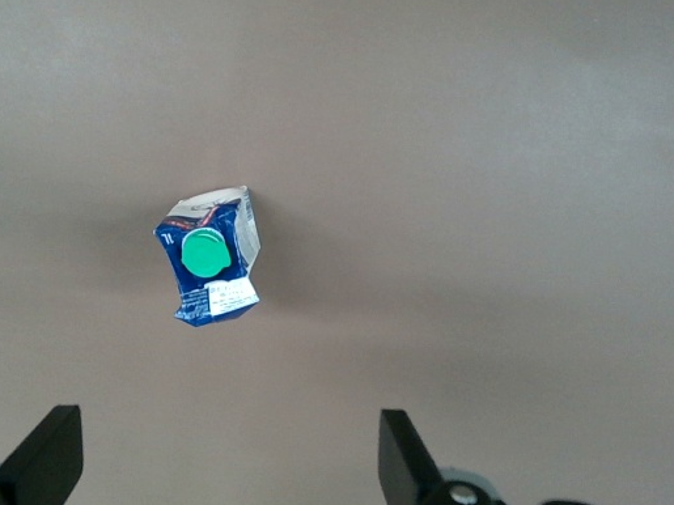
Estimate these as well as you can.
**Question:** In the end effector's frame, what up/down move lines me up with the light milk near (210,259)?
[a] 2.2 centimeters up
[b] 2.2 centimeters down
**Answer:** a

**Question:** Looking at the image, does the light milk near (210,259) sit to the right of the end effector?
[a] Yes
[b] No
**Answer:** b

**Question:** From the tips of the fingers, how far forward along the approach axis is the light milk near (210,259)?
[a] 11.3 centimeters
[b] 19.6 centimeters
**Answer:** b

